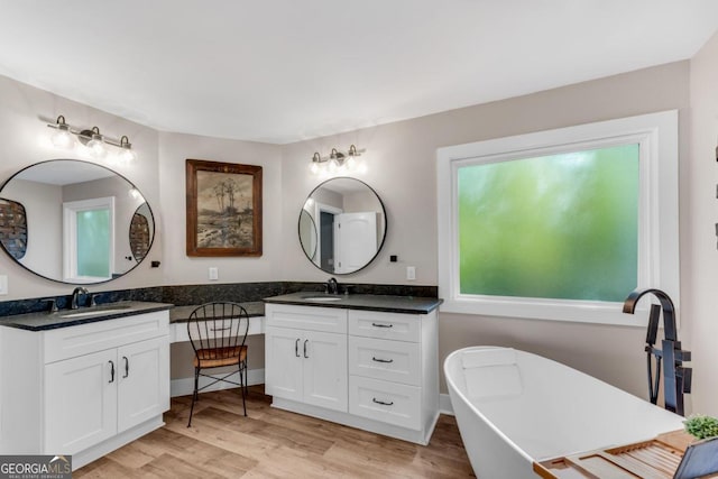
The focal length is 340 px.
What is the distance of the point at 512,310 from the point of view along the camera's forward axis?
8.32ft

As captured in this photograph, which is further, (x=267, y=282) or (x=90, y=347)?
(x=267, y=282)

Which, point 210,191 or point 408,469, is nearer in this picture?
point 408,469

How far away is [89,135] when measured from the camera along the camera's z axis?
102 inches

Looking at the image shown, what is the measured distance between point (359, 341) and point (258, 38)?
2055 mm

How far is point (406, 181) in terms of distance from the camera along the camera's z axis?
295 cm

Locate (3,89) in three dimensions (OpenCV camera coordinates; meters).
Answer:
(-2.31, -0.98, 2.18)

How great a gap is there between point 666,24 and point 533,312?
1.84 m

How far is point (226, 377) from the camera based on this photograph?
328cm

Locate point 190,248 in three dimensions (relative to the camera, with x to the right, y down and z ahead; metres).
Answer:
(-1.62, 0.09, 3.22)

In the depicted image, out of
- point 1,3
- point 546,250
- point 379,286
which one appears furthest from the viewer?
point 379,286

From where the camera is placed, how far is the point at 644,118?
7.07 ft

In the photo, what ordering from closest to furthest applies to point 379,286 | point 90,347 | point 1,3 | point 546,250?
1. point 1,3
2. point 90,347
3. point 546,250
4. point 379,286

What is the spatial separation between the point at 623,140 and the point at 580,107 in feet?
1.18

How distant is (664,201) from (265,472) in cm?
298

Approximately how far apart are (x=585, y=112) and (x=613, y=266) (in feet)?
3.56

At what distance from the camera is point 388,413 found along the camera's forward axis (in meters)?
2.38

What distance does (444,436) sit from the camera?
2.41m

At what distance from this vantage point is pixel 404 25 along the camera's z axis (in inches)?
68.1

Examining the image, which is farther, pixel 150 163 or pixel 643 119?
pixel 150 163

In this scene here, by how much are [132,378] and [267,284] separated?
139 centimetres

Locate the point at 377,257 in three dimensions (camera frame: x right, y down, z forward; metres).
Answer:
(0.17, 0.16, 3.06)

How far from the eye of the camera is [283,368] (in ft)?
9.18
